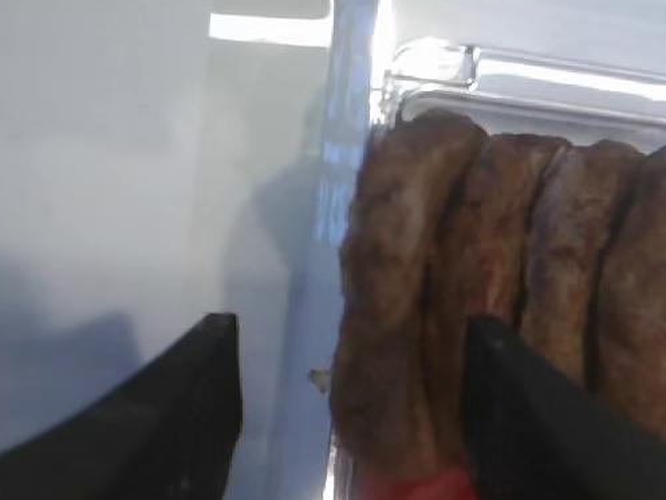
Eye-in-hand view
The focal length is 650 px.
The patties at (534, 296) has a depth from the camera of 5.6 inches.
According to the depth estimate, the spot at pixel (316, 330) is 7.6 inches from the camera.
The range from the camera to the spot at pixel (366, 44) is 6.8 inches.
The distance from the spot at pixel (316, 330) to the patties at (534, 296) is 2.8 inches.
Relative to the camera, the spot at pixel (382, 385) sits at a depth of 5.4 inches.
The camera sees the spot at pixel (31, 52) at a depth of 6.9 inches.
